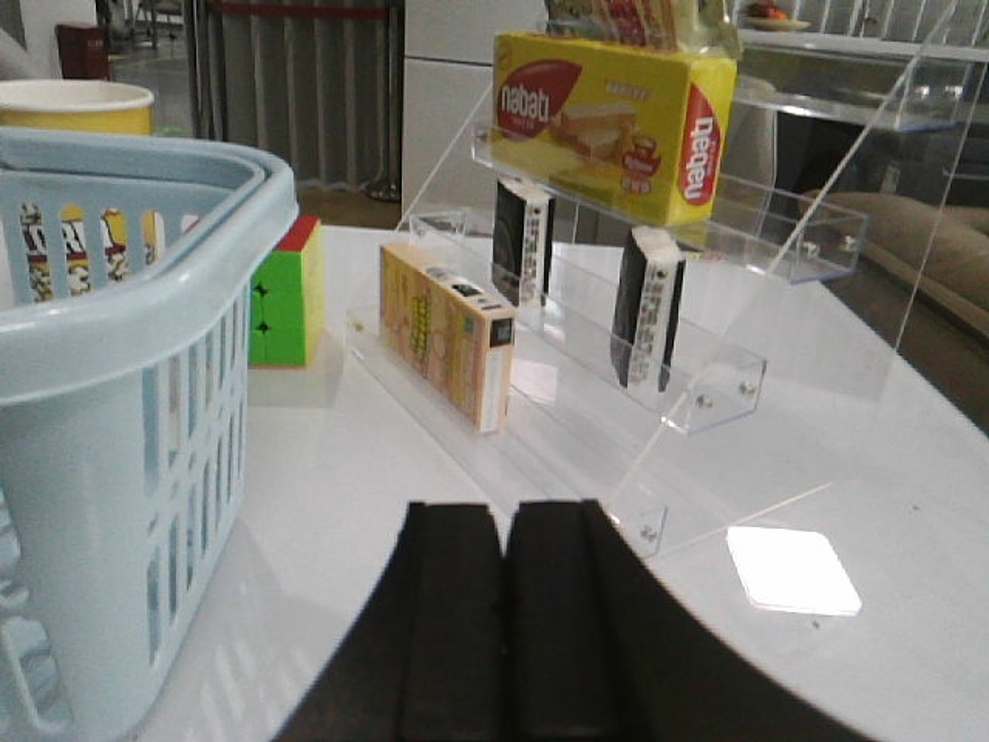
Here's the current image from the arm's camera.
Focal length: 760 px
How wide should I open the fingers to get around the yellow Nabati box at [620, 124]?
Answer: Around 9.5 cm.
